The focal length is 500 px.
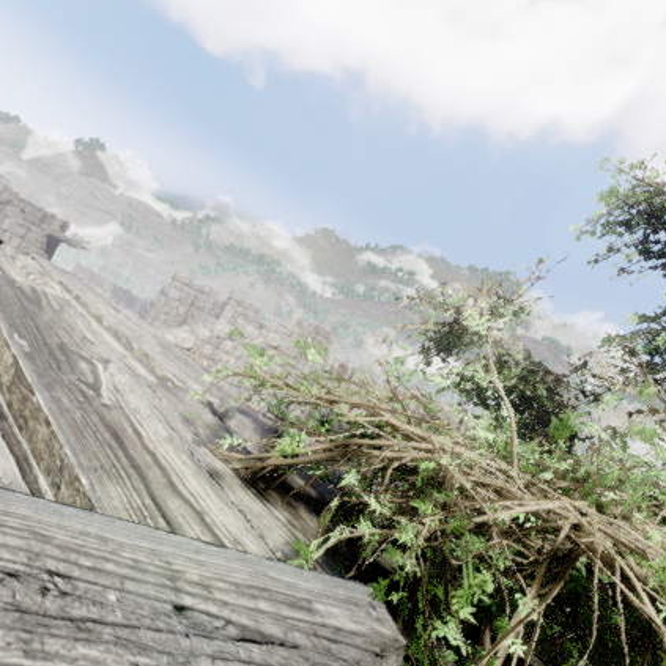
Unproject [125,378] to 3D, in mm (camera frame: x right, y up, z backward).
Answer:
(-928, -204, -2141)

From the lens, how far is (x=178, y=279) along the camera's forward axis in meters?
25.6

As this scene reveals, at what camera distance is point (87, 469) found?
1314mm

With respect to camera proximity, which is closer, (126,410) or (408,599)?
(408,599)

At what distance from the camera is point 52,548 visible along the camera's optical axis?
93 cm

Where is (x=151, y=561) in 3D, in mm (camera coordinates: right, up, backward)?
(-402, -502, -1075)

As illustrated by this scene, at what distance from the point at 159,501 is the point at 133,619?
0.53 m

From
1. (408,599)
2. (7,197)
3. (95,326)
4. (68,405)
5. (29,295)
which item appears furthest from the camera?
(7,197)

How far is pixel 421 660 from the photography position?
4.55ft

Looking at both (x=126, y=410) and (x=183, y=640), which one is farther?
(x=126, y=410)

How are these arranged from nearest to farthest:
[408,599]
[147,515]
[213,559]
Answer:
[213,559]
[147,515]
[408,599]

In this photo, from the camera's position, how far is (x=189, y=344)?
16216 mm

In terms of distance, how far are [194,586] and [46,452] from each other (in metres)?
0.66

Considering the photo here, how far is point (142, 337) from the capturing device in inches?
144

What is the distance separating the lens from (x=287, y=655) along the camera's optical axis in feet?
3.39

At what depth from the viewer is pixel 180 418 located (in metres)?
2.23

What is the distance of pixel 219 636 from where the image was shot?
0.97 m

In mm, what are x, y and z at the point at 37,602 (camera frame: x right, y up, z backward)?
(-488, -443, -783)

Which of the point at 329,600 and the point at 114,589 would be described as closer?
the point at 114,589

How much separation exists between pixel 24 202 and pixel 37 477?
1283 inches

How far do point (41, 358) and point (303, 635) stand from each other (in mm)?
1377

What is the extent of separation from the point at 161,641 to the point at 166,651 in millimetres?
21

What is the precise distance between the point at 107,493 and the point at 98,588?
407 millimetres
